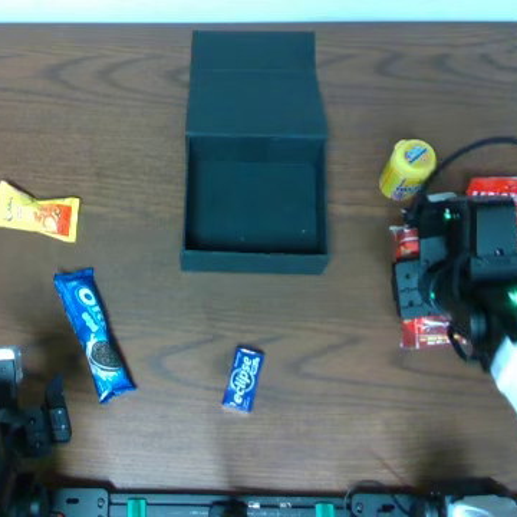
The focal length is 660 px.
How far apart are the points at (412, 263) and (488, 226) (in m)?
0.135
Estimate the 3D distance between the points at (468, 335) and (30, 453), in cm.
46.9
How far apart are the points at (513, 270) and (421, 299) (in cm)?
13.8
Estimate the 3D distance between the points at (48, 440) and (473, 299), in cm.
45.5
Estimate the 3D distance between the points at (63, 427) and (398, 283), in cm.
40.1
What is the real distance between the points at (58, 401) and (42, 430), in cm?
3.5
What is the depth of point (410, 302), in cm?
71.3
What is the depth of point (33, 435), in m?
0.711
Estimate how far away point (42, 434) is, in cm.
71.0
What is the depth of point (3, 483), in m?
0.632
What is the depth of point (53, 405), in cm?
72.6
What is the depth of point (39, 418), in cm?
70.0
